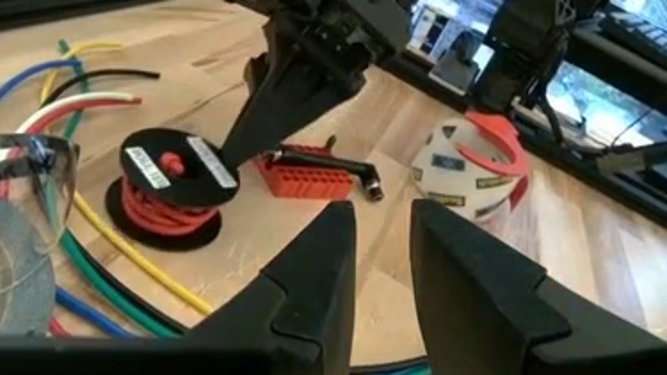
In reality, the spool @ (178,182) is 5.1 cm wide.
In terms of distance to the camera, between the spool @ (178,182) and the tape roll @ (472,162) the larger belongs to the tape roll.
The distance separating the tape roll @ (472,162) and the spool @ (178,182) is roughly 24.9 cm.
